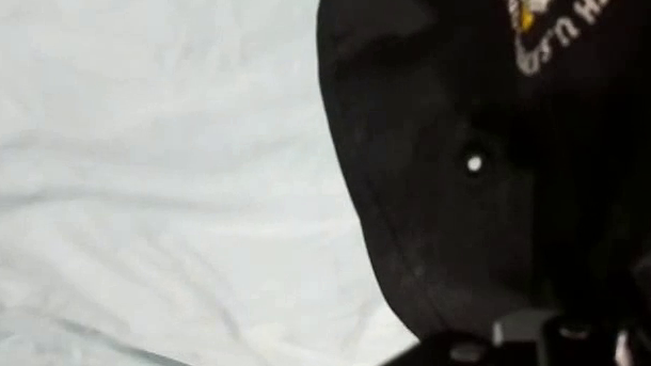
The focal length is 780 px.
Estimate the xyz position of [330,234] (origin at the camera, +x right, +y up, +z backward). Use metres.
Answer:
(0.004, -0.036, -0.550)

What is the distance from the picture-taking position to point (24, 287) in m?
0.72

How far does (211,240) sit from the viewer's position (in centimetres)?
59.4

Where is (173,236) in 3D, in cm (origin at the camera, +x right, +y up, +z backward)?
(-11.1, -4.1, -60.7)

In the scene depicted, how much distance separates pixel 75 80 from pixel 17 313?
314mm

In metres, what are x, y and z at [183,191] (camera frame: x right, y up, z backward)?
(-0.098, -0.007, -0.569)

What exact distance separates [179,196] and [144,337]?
0.653ft

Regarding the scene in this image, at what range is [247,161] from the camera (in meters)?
0.53

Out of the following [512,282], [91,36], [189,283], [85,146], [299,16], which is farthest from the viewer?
[189,283]

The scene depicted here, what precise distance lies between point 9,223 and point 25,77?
16.3 centimetres

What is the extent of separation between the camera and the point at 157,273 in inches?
25.41

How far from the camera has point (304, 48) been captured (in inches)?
17.96

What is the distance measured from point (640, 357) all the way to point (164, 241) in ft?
1.71

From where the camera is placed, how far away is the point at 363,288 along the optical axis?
0.57 meters

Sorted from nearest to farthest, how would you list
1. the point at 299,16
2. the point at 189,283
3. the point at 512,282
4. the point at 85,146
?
the point at 512,282
the point at 299,16
the point at 85,146
the point at 189,283

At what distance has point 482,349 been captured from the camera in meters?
0.12

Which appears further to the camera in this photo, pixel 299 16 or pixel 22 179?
pixel 22 179

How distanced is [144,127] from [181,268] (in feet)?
0.45

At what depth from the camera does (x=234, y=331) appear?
0.66 m

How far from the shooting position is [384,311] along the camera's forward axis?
0.58 m

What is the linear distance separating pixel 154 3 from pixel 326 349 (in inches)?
12.05

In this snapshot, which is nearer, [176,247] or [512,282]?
[512,282]

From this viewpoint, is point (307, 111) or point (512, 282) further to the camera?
point (307, 111)
